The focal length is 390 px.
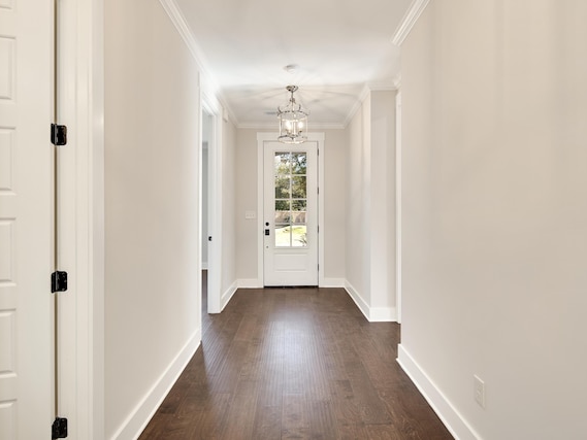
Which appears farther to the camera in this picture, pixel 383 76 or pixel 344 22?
pixel 383 76

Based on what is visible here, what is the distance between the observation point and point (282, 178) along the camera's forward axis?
20.4ft

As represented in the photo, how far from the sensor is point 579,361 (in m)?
1.19

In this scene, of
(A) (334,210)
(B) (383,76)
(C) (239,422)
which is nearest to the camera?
(C) (239,422)

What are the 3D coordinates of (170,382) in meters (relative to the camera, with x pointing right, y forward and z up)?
(-0.85, 2.66, -1.12)

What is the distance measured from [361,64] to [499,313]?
2.86 metres

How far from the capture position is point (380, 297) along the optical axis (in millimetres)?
4324

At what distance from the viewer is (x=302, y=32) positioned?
3.09 m

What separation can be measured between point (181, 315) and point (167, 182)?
1.05 m

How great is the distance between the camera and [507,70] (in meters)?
1.58

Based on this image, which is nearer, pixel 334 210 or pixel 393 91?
pixel 393 91

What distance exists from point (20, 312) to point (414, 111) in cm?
262

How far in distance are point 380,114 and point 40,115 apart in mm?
3486

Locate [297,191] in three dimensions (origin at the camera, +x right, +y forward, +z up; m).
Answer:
(0.07, 6.22, 0.47)

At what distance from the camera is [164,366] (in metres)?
2.58

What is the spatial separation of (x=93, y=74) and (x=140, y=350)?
57.6 inches

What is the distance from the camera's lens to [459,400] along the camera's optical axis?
6.65ft

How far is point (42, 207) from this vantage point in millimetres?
1505

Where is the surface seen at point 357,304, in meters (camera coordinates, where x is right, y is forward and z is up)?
(0.84, 5.05, -1.11)

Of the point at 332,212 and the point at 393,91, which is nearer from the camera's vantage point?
the point at 393,91

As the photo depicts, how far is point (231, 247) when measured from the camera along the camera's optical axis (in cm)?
569

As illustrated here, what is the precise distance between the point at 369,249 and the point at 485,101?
2.75 meters

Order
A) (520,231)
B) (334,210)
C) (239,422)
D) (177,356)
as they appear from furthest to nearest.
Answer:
(334,210), (177,356), (239,422), (520,231)
